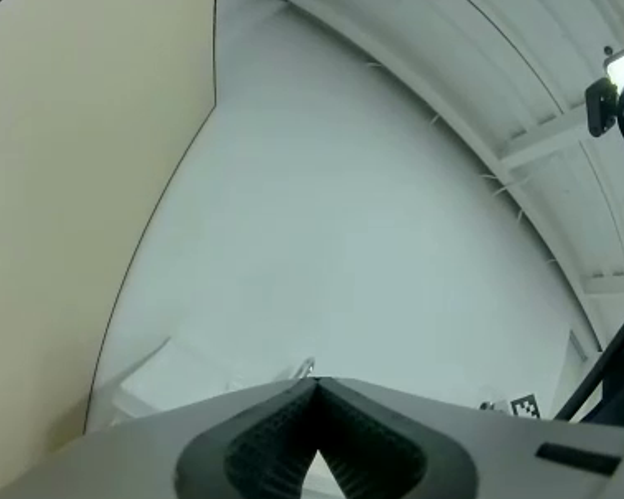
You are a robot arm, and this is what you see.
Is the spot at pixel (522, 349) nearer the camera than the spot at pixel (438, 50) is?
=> no
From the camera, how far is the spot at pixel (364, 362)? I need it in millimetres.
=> Roughly 1184 mm.
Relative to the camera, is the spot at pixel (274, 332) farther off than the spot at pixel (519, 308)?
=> no
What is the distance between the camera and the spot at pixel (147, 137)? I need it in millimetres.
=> The camera is 697 mm from the spot at pixel (147, 137).
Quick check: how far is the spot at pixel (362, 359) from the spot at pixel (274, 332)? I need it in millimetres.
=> Close to 472 mm.
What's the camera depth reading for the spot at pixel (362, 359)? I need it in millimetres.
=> Somewhere near 1183 mm.
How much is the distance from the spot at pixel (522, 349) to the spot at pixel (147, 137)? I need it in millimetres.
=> My estimate is 2822 mm.
